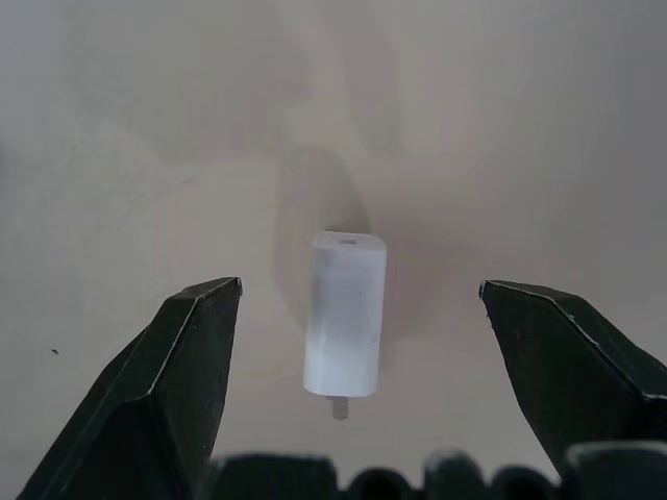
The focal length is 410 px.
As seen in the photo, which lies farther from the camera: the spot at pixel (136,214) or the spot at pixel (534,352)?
the spot at pixel (136,214)
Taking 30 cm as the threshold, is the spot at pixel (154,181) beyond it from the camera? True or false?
false
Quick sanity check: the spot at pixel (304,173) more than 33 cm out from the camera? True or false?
false
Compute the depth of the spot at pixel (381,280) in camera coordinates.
~12.6 cm
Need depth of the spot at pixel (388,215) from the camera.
~14.5 cm
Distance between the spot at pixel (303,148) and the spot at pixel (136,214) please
~6.3 cm
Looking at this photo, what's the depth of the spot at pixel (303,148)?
~14.1 cm
